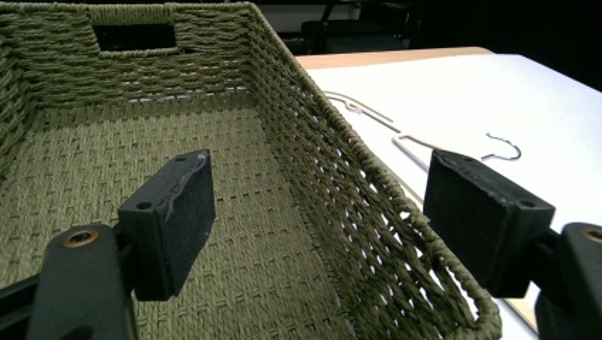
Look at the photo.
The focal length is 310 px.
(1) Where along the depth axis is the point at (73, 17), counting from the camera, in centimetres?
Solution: 31.4
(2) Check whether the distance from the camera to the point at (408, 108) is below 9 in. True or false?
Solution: false
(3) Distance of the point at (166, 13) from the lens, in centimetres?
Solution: 33.9
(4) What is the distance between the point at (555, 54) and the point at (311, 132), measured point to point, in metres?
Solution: 1.043
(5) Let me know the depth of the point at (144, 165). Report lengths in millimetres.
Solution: 303
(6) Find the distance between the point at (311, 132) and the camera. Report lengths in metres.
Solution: 0.235
